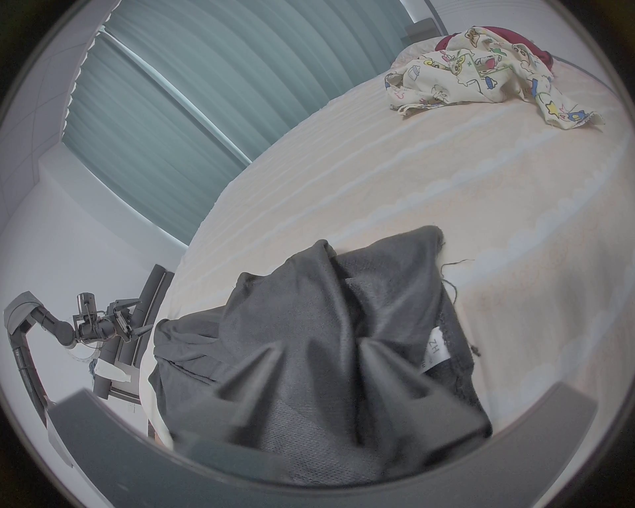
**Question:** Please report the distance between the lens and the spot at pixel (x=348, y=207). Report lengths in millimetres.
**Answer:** Close to 187mm.

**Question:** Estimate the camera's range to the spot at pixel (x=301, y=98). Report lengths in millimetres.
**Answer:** The spot at pixel (x=301, y=98) sits about 1013mm away.

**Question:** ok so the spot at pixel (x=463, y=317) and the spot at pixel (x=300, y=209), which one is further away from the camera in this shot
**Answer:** That would be the spot at pixel (x=300, y=209).

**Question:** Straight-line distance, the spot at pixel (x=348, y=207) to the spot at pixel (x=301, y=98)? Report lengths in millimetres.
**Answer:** approx 1405mm

